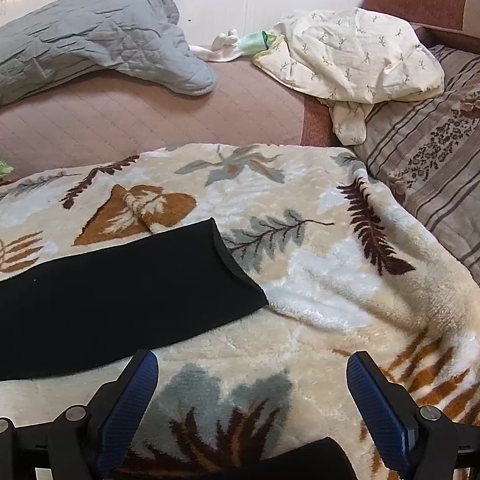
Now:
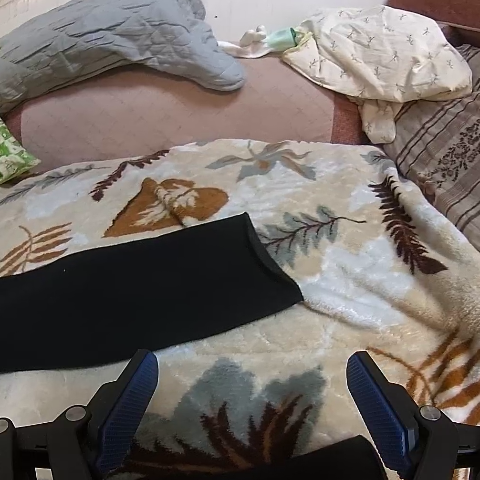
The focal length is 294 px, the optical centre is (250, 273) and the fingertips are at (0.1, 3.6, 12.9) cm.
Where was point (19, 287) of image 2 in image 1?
out of view
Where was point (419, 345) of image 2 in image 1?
[388, 346]
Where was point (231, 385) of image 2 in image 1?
[198, 390]
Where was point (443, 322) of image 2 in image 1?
[411, 322]
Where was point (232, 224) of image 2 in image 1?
[199, 229]
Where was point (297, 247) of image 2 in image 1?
[263, 251]
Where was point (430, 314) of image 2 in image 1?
[398, 314]
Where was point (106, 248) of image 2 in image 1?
[76, 256]
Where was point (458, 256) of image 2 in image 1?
[426, 256]
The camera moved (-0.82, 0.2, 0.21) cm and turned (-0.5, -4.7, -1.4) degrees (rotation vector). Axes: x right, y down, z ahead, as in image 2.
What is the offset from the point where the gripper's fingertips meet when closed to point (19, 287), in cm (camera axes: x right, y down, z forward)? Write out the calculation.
In image 1: out of view, so can't triangulate
Estimated depth ≈ 21.3 cm
Right of the camera ≈ -21.7 cm
Down from the camera ≈ 1.3 cm
Offset = (right, down, depth) − fingertips = (-21.7, 1.3, 21.3) − (0.1, 3.6, 12.9) = (-21.8, -2.3, 8.4) cm
Would the fingertips close on that exact spot? no
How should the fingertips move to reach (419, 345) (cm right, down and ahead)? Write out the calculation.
In image 1: (388, 346)
Lens distortion: too large to triangulate
Estimated depth ≈ 18.8 cm
Right of the camera ≈ 12.6 cm
Down from the camera ≈ 5.3 cm
Offset = (right, down, depth) − fingertips = (12.6, 5.3, 18.8) − (0.1, 3.6, 12.9) = (12.5, 1.7, 5.9) cm
Would the fingertips close on that exact spot? no
